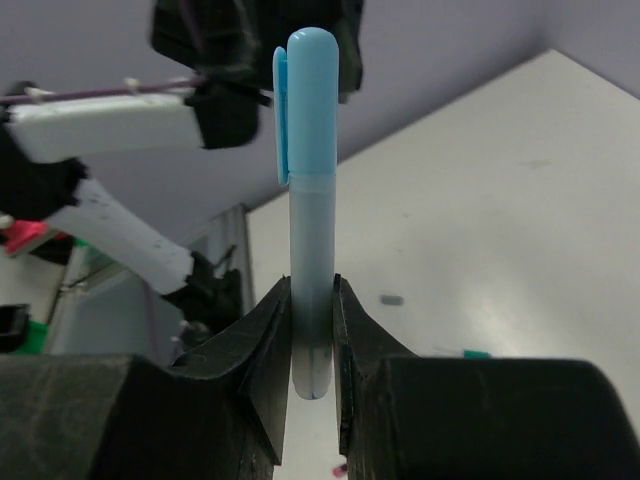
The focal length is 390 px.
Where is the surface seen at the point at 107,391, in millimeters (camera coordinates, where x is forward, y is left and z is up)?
(33, 19, -13)

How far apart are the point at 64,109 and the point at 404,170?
0.54m

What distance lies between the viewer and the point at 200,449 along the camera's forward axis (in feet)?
0.13

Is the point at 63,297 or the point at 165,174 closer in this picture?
the point at 165,174

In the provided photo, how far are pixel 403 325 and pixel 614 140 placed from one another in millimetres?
412

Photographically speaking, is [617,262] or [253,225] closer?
[617,262]

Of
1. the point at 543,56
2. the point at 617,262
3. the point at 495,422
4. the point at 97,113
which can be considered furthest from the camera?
the point at 543,56

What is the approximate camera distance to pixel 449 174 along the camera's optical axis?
677 mm

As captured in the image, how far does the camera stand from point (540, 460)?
2.9 centimetres

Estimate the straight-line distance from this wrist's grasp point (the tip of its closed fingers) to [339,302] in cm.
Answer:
3.6

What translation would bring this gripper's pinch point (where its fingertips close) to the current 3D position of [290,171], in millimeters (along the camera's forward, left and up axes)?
(-27, 6, 39)

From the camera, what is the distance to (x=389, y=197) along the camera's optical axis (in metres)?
0.71

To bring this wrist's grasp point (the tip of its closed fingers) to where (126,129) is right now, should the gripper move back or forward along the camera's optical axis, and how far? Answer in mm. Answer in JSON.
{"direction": "forward", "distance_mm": 244}

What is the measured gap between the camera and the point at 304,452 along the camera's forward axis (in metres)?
0.10

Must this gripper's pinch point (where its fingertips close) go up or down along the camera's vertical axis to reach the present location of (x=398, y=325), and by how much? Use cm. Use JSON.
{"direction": "down", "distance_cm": 10.5}

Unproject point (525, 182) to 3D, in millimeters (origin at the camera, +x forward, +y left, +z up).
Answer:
(598, -303, 85)

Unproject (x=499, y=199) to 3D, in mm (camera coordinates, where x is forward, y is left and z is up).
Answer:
(602, -264, 59)

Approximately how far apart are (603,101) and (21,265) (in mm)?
2022

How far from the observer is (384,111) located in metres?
0.82

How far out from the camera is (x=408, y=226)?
65.1cm

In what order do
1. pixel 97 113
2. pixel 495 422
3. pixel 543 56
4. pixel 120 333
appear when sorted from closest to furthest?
pixel 495 422, pixel 97 113, pixel 543 56, pixel 120 333

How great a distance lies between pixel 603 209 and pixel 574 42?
35.3 centimetres

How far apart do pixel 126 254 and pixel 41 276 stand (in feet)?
4.93

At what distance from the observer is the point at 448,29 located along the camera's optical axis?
0.73 m

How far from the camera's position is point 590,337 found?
1.439 feet

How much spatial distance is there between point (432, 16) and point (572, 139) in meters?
0.33
